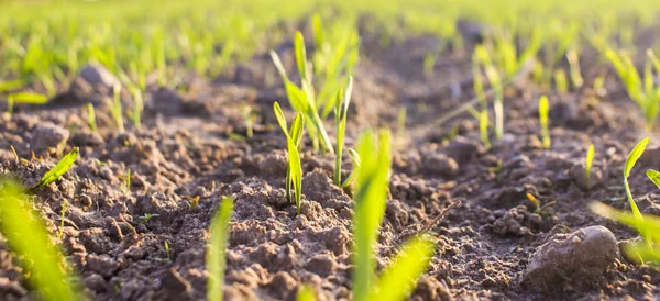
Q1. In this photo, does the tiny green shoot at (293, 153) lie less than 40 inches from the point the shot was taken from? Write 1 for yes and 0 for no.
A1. 1

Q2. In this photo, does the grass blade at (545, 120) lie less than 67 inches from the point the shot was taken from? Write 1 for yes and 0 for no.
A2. 1

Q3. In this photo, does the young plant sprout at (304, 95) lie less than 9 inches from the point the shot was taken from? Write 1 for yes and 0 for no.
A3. 0

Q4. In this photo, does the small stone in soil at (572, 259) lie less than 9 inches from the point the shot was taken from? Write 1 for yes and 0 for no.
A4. 0

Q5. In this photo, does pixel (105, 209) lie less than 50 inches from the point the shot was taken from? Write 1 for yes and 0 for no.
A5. 1

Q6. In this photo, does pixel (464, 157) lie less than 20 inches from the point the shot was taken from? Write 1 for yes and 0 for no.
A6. 0

